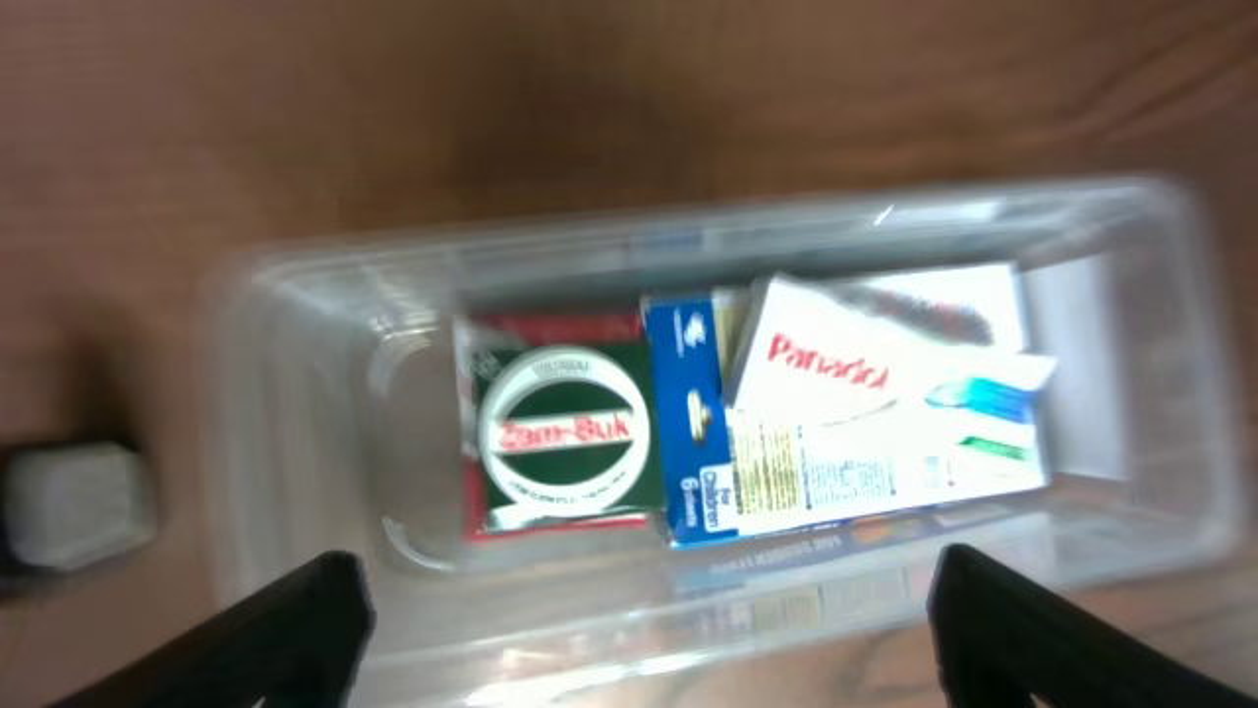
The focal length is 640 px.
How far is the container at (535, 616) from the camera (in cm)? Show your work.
Actual size ≈ 20.3 cm
Edges: (705, 211), (740, 654)
Apparent size = √((740 − 705)² + (654 − 211)²) = 444 px
Distance from the camera = focal length × actual size / apparent size = 640 × 20.3 / 444 = 29.3 cm
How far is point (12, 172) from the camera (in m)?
0.256
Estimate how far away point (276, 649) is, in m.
0.073
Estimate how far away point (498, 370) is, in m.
0.217
